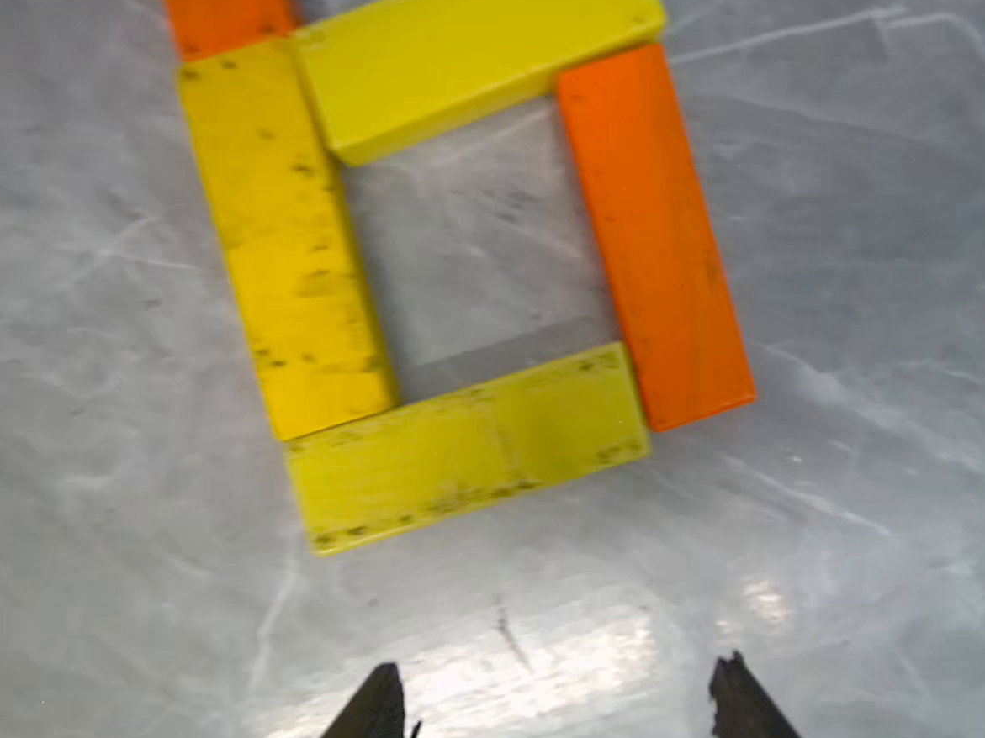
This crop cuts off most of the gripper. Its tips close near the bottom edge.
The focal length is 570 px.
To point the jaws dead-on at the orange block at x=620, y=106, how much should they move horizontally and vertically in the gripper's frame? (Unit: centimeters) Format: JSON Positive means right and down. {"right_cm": 1.4, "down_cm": -8.0}
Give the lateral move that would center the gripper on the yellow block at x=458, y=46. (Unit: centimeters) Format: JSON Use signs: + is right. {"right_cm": -2.7}
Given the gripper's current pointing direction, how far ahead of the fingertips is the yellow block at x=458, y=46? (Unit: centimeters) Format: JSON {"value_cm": 9.8}
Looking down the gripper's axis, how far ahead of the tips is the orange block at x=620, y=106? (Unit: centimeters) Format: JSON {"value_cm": 9.5}
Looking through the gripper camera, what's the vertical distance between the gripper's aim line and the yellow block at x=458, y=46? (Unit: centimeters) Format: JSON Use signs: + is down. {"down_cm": -9.3}
